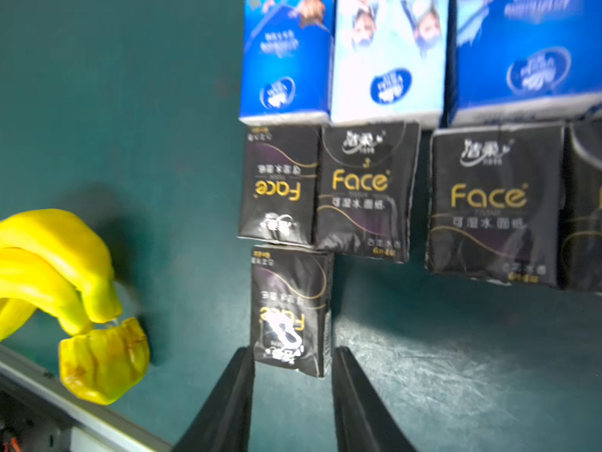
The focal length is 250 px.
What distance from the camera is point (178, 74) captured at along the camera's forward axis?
0.614ft

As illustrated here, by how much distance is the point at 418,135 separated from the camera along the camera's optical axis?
122 mm

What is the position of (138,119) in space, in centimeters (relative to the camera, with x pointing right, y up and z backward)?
(-13.4, 8.2, -19.7)

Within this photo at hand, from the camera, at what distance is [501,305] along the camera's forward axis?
13.3cm

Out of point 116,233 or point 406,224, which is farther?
point 116,233

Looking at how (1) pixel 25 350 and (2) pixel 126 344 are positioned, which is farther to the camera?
(1) pixel 25 350

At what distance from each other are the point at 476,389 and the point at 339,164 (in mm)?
126

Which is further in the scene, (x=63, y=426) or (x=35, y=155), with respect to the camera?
(x=35, y=155)

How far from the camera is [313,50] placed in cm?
12.9

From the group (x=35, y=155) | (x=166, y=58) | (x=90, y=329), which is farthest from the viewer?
(x=35, y=155)

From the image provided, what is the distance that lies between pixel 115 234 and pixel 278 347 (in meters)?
0.17

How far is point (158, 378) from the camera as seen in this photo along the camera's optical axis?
190mm

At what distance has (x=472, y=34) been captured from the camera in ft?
0.37

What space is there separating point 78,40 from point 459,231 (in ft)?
1.11

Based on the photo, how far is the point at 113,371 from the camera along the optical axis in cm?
16.2

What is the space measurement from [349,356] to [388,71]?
0.381ft

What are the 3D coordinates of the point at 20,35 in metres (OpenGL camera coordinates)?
(-0.298, 0.188, -0.243)

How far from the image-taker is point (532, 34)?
0.11 meters

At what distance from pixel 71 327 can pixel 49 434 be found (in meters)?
0.14

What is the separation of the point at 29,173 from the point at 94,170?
0.10 metres

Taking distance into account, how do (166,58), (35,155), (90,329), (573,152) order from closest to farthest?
(573,152), (90,329), (166,58), (35,155)

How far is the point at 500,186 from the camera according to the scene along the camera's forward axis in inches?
4.45

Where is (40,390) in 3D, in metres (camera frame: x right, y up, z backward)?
(-0.250, -0.146, -0.224)
